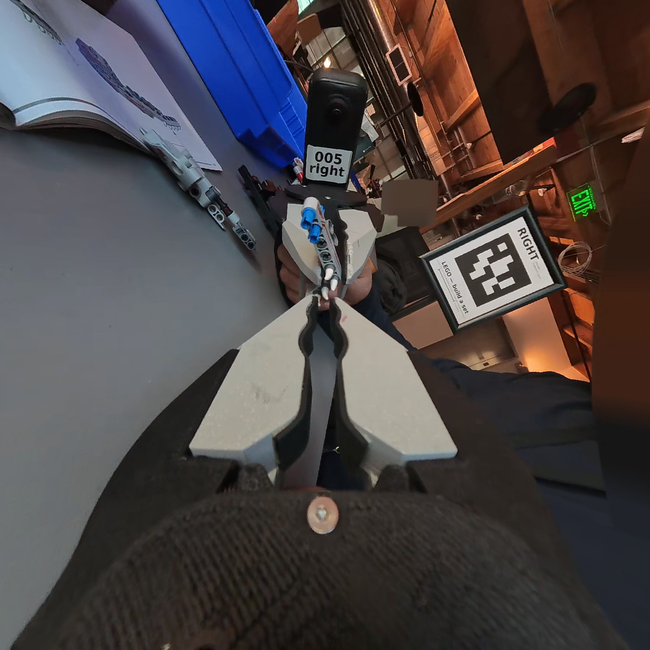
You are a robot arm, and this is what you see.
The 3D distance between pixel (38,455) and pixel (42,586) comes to 1.3 inches.
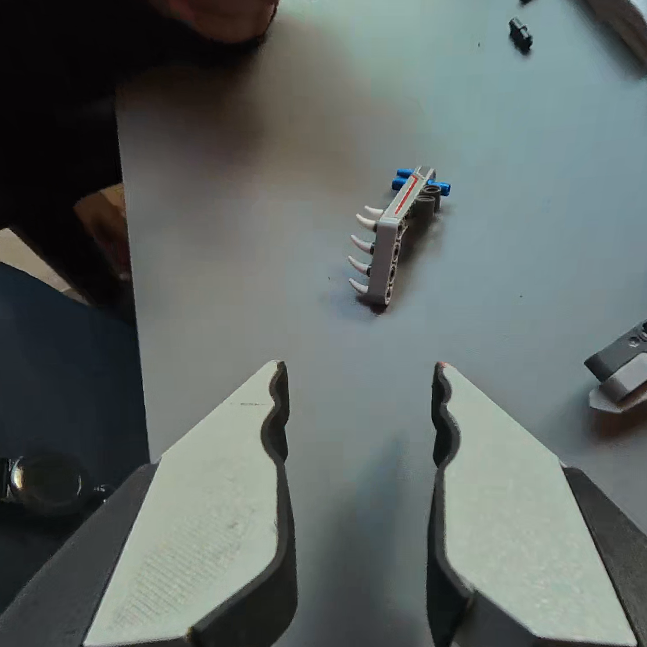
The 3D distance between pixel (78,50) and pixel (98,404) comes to 8.0 inches.
